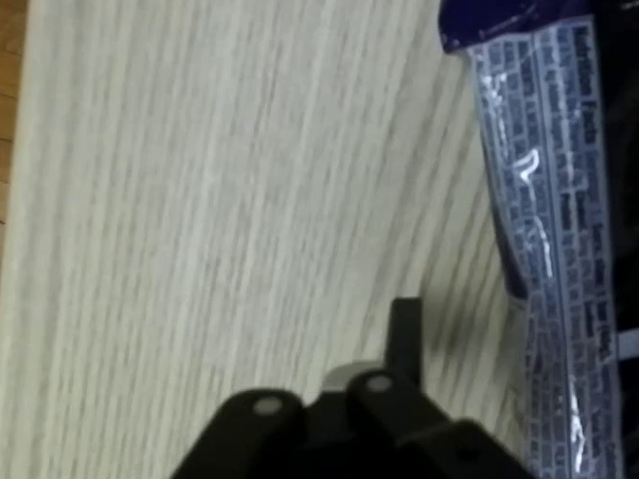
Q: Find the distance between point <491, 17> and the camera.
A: 0.140 m
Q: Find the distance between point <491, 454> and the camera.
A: 0.089 m
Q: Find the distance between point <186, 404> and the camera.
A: 0.194 m
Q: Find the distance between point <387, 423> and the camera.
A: 0.105 m
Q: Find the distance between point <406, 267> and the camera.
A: 0.170 m
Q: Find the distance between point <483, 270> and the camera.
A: 0.165 m
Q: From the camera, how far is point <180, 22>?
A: 0.175 m
